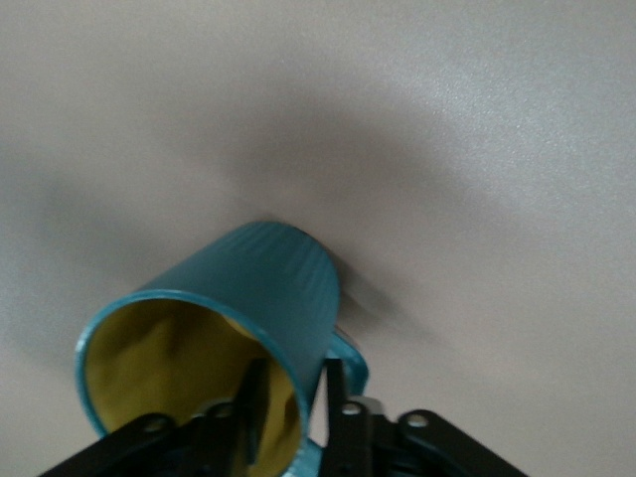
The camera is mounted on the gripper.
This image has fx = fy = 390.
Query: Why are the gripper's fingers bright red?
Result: They aren't red; the gripper's fingers are black.
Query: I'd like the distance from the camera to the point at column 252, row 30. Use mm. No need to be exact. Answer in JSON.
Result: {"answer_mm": 166}
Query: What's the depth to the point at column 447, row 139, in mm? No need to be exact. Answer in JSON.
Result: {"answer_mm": 164}
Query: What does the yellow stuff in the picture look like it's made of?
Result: It looks like soft fabric, perhaps a cloth.
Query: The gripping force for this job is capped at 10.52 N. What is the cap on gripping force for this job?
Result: 10.52 N
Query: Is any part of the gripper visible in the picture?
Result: Yes, its black fingers are.
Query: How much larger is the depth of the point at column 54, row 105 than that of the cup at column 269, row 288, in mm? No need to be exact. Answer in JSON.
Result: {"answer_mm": 70}
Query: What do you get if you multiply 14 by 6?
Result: Multiplying 14 by 6 gives 84.
